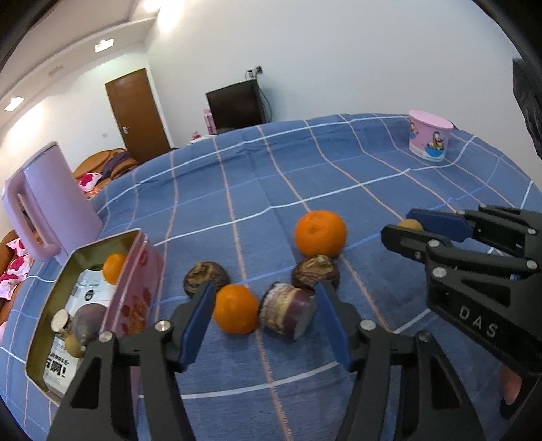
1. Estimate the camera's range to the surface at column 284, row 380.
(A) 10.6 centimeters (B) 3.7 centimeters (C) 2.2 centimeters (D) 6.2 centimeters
A
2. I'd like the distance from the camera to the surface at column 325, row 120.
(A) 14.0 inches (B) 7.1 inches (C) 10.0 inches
A
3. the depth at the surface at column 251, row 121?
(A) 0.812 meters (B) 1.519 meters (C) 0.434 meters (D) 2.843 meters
B
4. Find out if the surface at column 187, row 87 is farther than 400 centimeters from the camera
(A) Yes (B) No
B
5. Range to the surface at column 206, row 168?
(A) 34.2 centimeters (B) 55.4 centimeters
A
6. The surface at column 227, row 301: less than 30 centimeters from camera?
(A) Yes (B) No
A
